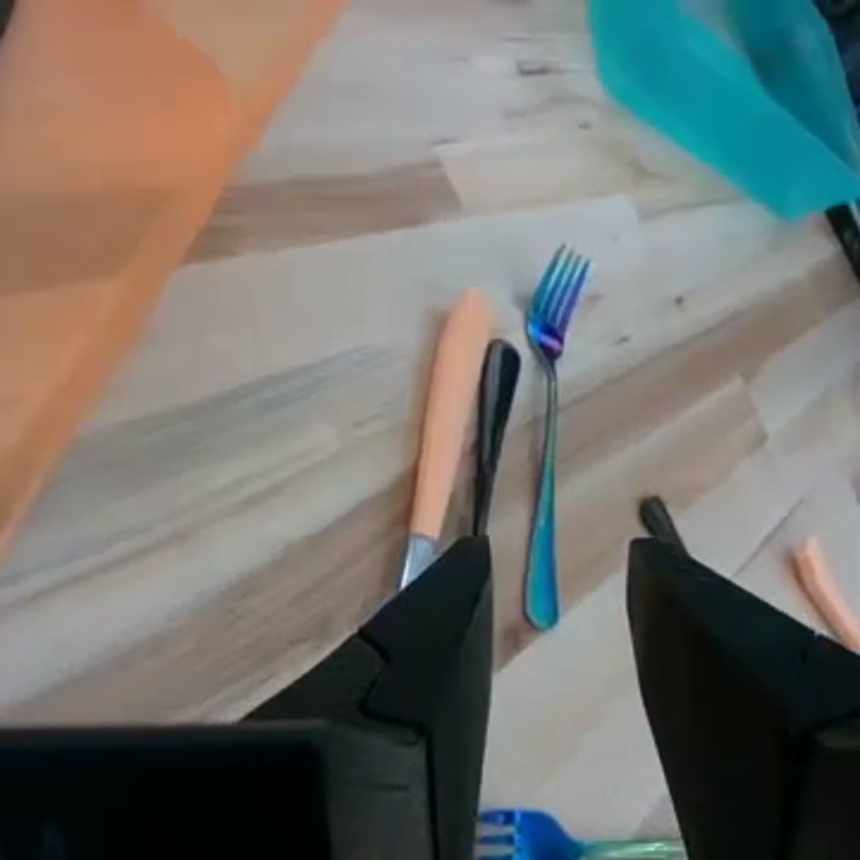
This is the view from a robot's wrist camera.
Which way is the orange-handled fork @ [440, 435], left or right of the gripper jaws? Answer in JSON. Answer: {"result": "left"}
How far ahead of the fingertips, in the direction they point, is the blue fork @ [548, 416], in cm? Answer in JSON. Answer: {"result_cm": 23.7}
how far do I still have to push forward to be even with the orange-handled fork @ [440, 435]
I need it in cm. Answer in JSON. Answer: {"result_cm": 18.2}
